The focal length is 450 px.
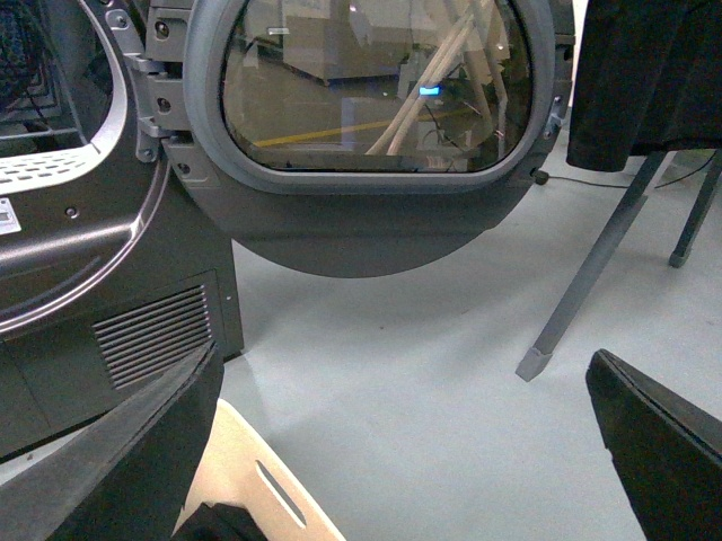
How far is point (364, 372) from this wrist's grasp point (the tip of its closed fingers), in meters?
0.754

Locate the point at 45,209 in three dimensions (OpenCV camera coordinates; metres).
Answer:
(-0.348, -0.075, 0.493)

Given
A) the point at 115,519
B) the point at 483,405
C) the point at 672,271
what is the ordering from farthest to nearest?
the point at 672,271
the point at 483,405
the point at 115,519

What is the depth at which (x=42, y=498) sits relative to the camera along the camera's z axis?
58 millimetres

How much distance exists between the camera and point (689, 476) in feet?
0.239

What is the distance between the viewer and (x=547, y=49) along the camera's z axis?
0.481 m

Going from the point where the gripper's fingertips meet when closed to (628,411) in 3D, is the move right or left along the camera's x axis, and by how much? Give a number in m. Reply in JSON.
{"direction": "right", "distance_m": 0.041}

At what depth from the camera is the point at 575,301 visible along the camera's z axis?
0.823m

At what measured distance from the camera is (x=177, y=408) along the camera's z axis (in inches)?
3.10

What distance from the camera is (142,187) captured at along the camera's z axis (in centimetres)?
54.0

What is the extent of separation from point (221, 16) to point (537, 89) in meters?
0.342

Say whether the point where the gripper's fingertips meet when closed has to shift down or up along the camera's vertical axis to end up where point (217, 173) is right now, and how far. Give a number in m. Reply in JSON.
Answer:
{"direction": "up", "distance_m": 0.132}

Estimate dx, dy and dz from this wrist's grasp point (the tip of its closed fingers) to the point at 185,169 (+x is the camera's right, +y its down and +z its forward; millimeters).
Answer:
(-204, -138, 395)

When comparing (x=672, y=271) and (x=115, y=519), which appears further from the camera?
(x=672, y=271)

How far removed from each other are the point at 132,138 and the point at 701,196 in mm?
1400

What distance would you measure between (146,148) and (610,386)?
52.5 cm

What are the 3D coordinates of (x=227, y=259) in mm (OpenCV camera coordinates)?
(-199, -26, 673)

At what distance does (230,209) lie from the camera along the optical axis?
0.519m

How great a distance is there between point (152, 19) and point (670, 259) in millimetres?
1461

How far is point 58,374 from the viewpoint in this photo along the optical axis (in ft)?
1.968

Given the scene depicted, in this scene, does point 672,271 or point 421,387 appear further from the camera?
point 672,271

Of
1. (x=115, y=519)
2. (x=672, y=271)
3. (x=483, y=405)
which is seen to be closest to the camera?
(x=115, y=519)

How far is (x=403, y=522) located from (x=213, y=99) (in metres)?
0.548

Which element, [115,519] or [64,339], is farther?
[64,339]

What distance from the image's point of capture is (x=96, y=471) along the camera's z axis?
6.2 cm

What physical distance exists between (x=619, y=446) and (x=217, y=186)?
480 mm

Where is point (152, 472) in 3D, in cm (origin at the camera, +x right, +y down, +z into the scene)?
(-3.4, 3.2, 7.3)
